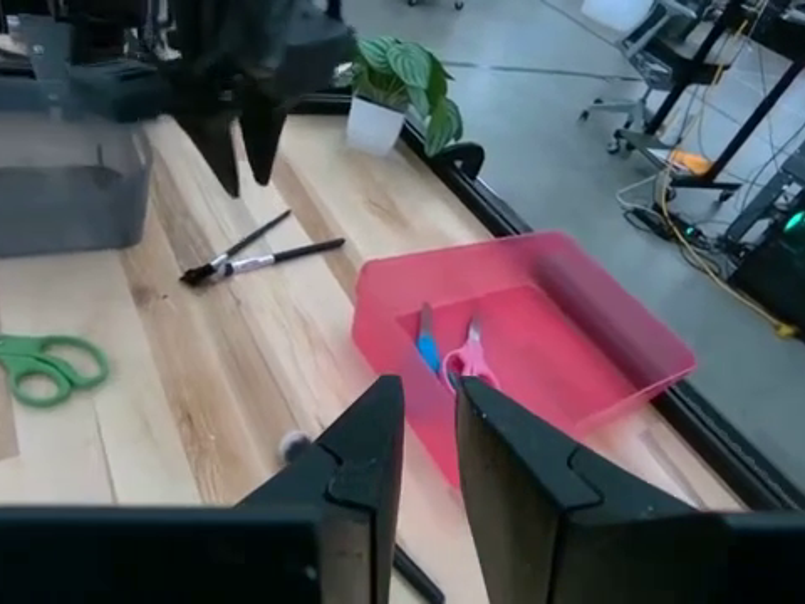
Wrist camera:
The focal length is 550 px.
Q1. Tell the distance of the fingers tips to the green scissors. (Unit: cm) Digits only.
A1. 35.5

